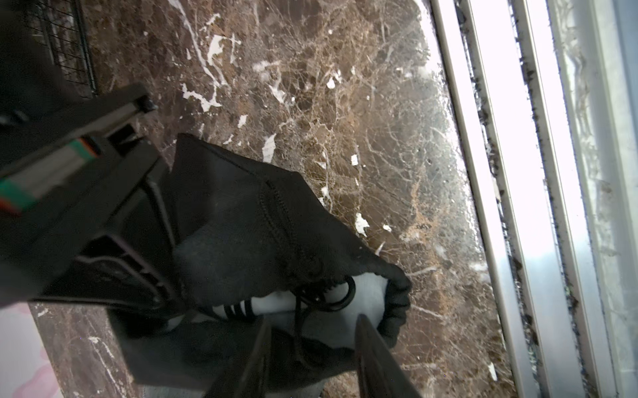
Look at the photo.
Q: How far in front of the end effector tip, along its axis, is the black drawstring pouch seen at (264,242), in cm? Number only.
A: 3.0
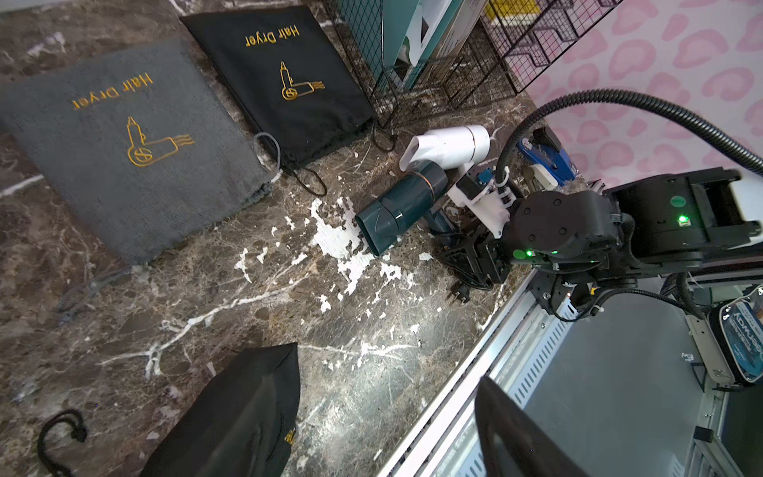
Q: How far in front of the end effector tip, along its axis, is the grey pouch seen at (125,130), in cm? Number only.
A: 28.6
